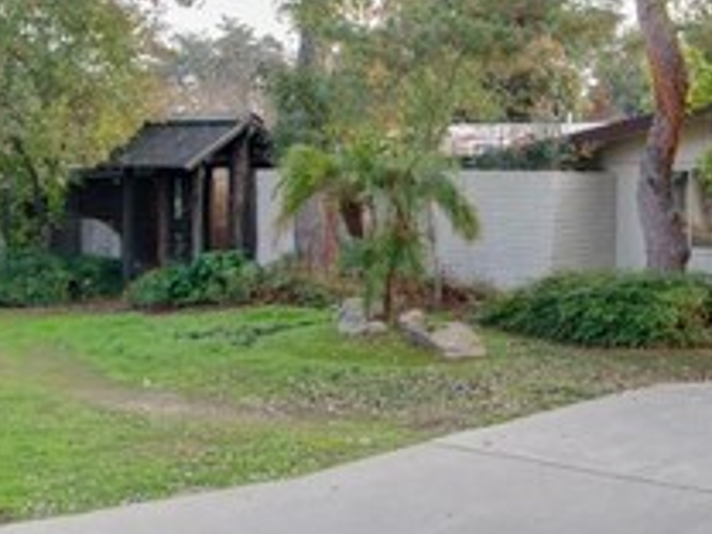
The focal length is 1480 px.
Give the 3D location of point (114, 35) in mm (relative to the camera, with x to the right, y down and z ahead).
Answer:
(-3421, -3355, 22181)

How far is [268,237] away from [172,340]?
712 centimetres

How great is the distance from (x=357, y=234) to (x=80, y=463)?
8.03 meters

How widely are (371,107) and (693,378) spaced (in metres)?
8.33

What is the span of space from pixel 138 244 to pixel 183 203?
3.07 ft

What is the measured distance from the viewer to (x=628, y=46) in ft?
57.4

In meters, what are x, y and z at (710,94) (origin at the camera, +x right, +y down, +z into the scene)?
(4.06, -1.99, 16.69)

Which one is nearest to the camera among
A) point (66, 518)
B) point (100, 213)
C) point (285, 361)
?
point (66, 518)

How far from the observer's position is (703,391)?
1275cm

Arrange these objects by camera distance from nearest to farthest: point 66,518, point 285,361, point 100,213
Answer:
point 66,518
point 285,361
point 100,213

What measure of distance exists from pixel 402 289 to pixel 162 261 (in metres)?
8.01

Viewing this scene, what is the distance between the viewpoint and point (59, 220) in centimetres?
2417

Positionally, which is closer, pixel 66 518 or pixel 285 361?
pixel 66 518

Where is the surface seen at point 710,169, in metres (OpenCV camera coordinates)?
(3.93, -1.08, 16.18)

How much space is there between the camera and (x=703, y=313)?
1626 cm

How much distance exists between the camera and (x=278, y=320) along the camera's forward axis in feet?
59.5

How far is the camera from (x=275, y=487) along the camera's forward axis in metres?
9.51

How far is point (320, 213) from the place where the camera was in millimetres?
22487

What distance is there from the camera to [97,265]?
2368cm

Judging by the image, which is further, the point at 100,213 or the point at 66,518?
the point at 100,213

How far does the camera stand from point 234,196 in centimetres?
2441

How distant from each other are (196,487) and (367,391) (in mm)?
3759
